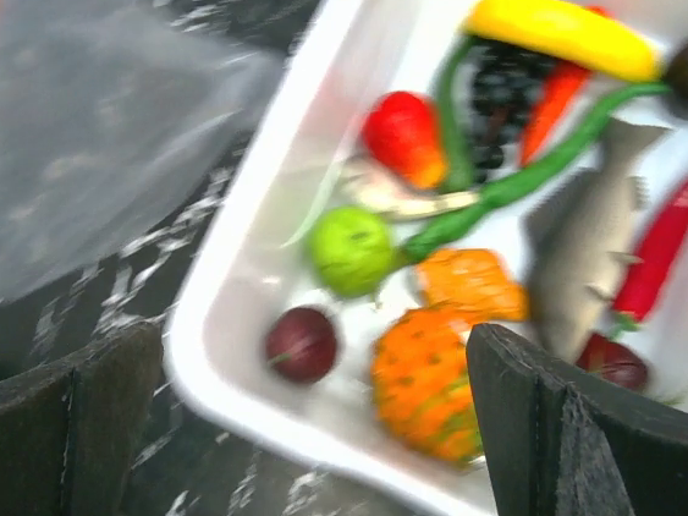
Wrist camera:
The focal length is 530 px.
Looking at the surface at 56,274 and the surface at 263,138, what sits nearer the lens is the surface at 263,138.
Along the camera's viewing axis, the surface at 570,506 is 8.6 cm out.
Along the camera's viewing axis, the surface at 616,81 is 42.6 cm out.
